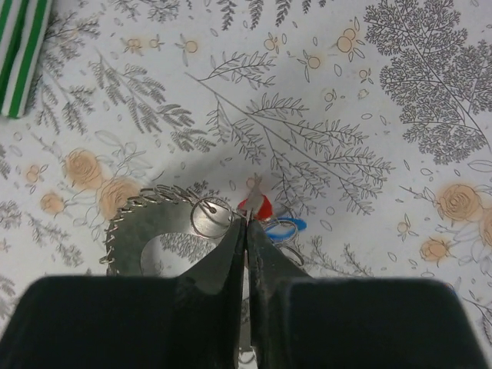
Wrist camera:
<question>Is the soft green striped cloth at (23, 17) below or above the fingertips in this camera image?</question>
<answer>above</answer>
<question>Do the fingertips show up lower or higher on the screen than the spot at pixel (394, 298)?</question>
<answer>higher</answer>
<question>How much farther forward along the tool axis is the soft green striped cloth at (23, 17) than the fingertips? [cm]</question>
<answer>14.0 centimeters</answer>
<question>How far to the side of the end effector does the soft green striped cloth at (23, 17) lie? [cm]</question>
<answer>15.5 centimeters left</answer>
